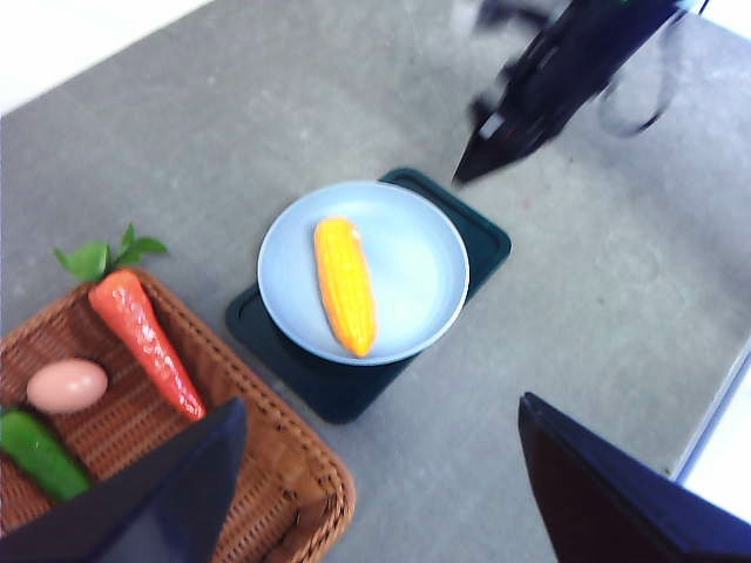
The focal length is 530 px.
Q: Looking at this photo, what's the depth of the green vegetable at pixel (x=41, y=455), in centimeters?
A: About 40.4 centimeters.
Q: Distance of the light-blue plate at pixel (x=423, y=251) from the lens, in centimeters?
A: About 55.3 centimeters.
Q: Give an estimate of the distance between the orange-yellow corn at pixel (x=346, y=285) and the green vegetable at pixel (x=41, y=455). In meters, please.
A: About 0.273 meters.
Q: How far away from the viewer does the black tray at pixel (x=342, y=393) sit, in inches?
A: About 18.6 inches.
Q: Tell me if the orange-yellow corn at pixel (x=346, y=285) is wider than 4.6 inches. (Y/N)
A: N.
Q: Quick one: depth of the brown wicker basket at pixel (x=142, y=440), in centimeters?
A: About 44.0 centimeters.
